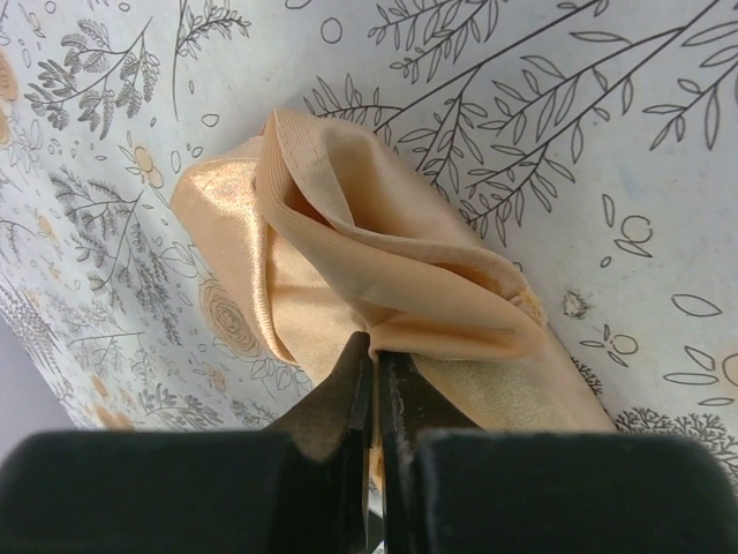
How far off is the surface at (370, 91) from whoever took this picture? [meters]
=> It's about 0.121 m away.
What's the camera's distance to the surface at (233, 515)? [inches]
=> About 1.2 in.
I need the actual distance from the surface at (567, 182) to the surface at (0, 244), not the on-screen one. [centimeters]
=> Approximately 40.1 cm.
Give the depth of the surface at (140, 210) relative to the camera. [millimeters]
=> Close to 215 mm.
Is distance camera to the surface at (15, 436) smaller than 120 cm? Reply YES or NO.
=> YES
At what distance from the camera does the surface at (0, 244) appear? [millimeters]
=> I'd estimate 362 mm.
